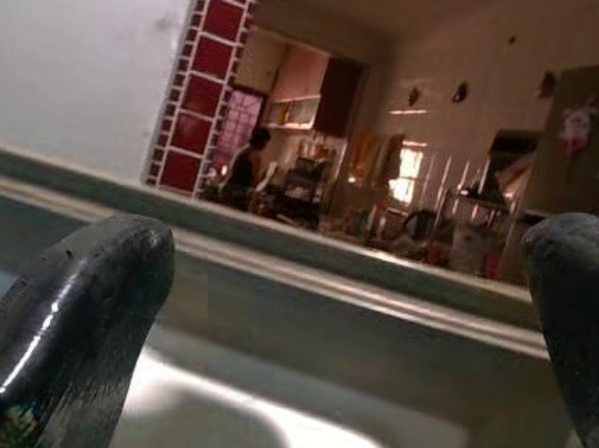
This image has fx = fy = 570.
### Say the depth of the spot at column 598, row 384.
Approximately 3.2 inches

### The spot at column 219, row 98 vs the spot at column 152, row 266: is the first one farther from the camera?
Yes

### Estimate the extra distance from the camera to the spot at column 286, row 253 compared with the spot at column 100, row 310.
Approximately 4.7 inches

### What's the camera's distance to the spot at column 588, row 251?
Approximately 3.3 inches

